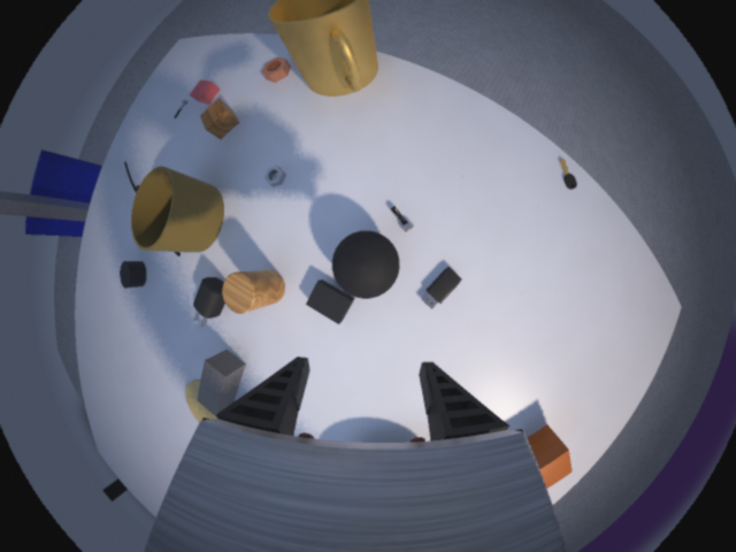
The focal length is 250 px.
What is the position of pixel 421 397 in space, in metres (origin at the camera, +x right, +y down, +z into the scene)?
(0.056, 0.127, 0.233)

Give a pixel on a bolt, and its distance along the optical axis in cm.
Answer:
(403, 220), 22.1 cm

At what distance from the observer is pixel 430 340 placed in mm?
230

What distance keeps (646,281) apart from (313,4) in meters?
0.54

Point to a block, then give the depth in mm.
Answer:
[330, 301], 223 mm

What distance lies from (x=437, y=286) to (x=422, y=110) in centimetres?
18.6

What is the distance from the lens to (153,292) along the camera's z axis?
0.899 ft

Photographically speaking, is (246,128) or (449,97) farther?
(246,128)

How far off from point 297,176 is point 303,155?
0.080ft

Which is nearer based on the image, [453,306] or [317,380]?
[453,306]

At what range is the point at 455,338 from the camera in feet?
0.74

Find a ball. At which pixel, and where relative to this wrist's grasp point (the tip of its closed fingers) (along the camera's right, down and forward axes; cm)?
(366, 265), offset (0.0, -5.3, 6.1)

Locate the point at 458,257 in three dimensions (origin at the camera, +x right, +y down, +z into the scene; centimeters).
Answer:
(8.6, -1.8, 22.3)

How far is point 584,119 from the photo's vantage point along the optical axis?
806 mm

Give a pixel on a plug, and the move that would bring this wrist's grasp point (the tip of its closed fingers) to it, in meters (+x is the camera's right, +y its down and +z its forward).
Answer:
[441,288], offset (0.068, -0.034, 0.102)

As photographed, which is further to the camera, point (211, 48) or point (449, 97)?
point (211, 48)

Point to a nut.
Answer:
(271,175)

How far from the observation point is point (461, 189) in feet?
0.72

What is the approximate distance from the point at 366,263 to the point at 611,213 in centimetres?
31.4

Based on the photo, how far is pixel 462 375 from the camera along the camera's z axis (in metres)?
0.23

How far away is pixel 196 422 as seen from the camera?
0.912ft

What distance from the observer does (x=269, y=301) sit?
8.57 inches

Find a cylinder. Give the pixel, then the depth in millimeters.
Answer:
(252,290), 185 millimeters
